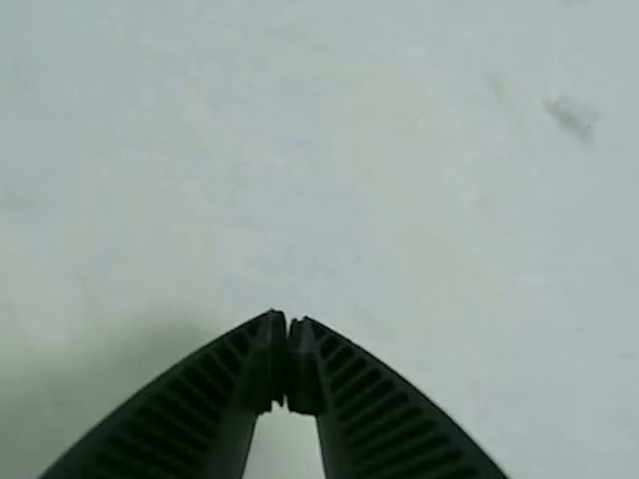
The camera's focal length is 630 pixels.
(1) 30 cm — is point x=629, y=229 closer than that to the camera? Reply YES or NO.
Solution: YES
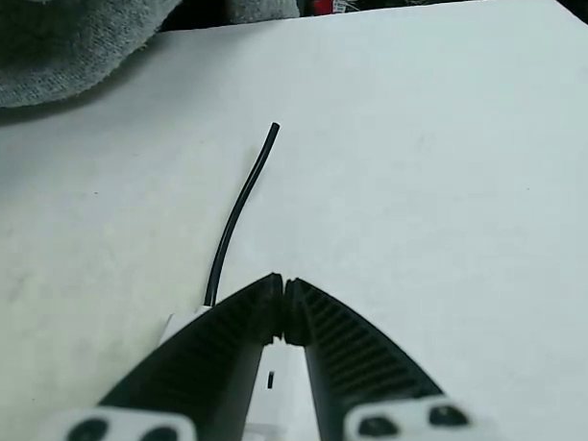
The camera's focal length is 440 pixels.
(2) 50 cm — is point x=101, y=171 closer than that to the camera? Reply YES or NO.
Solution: YES
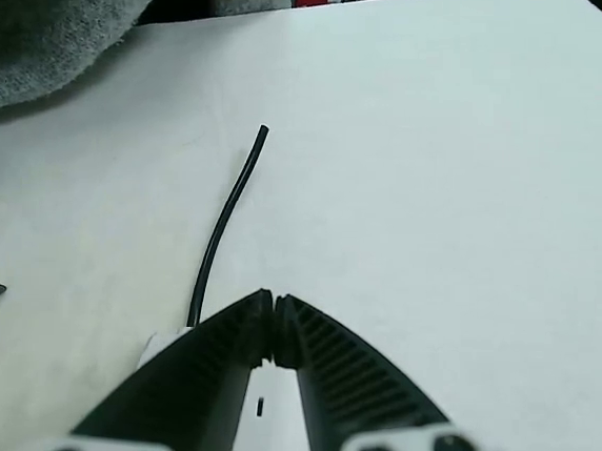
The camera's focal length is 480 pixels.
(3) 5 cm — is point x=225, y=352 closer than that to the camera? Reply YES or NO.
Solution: NO
